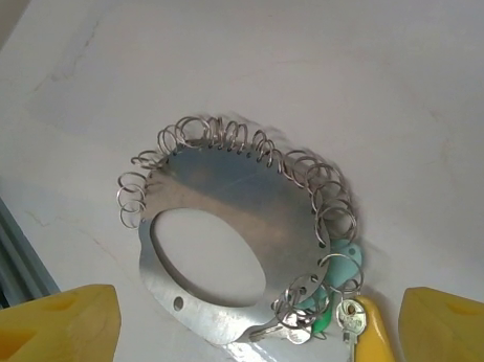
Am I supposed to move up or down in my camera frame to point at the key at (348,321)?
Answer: Down.
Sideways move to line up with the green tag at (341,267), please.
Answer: Right: 4.4 centimetres.
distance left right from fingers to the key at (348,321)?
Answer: Right: 4.6 centimetres.
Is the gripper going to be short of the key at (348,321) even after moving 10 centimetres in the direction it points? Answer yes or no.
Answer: No.
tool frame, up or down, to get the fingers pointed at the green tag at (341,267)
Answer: Down.
